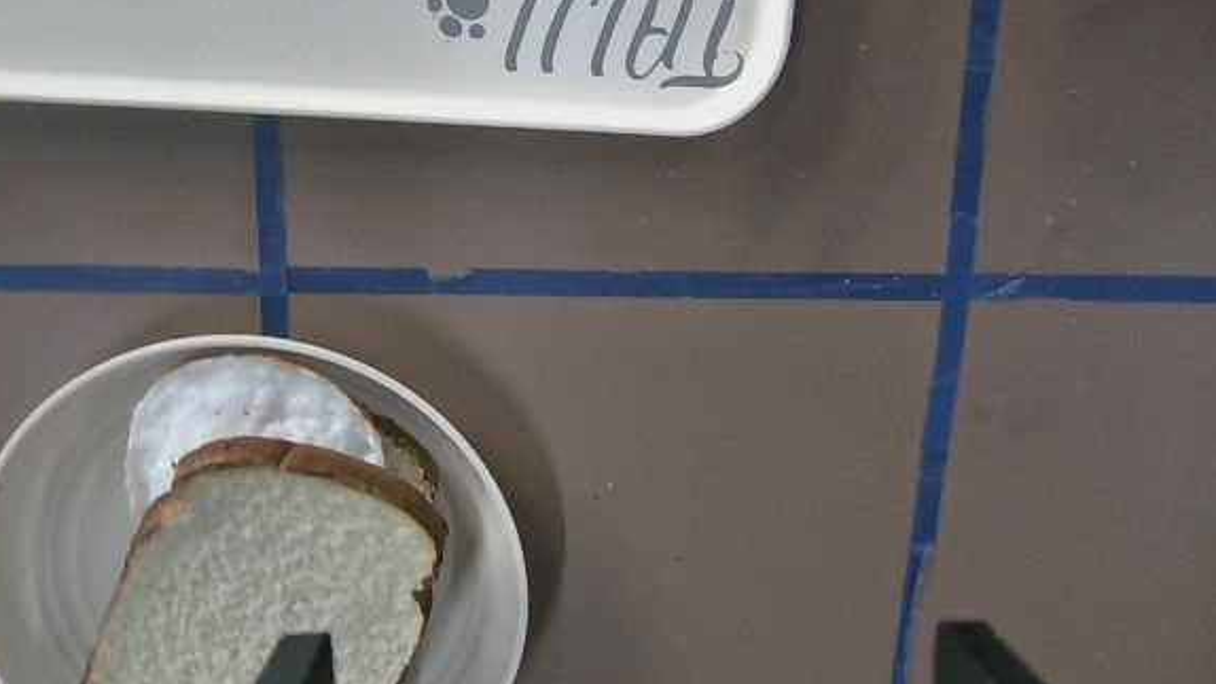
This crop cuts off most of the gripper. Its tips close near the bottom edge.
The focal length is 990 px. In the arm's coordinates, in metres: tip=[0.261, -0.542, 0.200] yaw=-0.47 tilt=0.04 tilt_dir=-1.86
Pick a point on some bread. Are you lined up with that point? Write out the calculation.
Bread: pixel (276, 538)
Going straight down, the gripper lands at: (584, 370)
Error right in the image ~ -0.103 m
Error up in the image ~ -0.046 m
Image right, in the arm's axes = (cos(yaw), sin(yaw)) = (cos(-0.47), sin(-0.47)) = (0.892, -0.453)
Image up, in the arm's axes = (-sin(yaw), cos(yaw)) = (0.453, 0.892)
Move = error right * image right + error up * image up = -0.103 * (0.892, -0.453) + (-0.046) * (0.453, 0.892) = (-0.113, 0.006) m
Target = tip + move = (0.261, -0.542) + (-0.113, 0.006) = (0.148, -0.536) m
Distance to move = sqrt((-0.113)**2 + 0.006**2) = 0.113 m
Lined up (within 0.02 m)? 0.113 >= 0.02, so no
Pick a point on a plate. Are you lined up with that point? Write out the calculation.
Plate: pixel (54, 524)
Going straight down, the gripper lands at: (584, 370)
Error right in the image ~ -0.198 m
Error up in the image ~ -0.054 m
Image right, in the arm's axes = (cos(yaw), sin(yaw)) = (cos(-0.47), sin(-0.47)) = (0.892, -0.453)
Image up, in the arm's axes = (-sin(yaw), cos(yaw)) = (0.453, 0.892)
Move = error right * image right + error up * image up = -0.198 * (0.892, -0.453) + (-0.054) * (0.453, 0.892) = (-0.201, 0.042) m
Target = tip + move = (0.261, -0.542) + (-0.201, 0.042) = (0.060, -0.500) m
Distance to move = sqrt((-0.201)**2 + 0.042**2) = 0.205 m
Lined up (within 0.02 m)? 0.205 >= 0.02, so no
